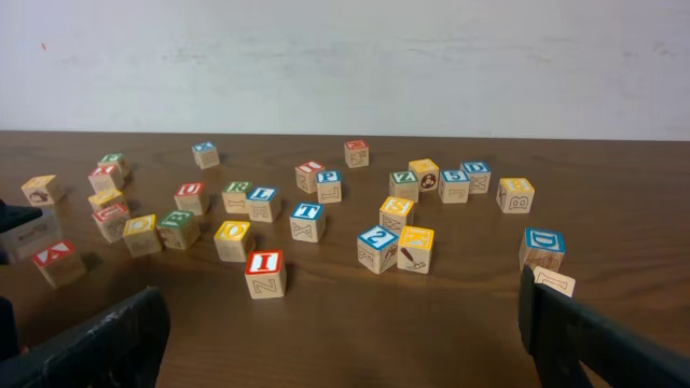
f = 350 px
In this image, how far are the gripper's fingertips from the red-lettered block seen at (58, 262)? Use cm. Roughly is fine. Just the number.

36

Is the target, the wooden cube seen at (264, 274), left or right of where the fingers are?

left

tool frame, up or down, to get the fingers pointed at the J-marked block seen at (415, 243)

down

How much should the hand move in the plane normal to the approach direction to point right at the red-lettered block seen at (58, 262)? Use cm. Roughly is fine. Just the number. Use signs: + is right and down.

(-27, 13)

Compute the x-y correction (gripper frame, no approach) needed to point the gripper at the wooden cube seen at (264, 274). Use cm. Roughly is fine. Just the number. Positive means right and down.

(-7, 11)

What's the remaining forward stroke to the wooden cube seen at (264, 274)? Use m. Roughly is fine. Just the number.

0.17

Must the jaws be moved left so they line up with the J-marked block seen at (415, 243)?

no

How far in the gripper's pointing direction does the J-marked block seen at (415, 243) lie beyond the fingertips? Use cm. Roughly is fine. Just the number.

20

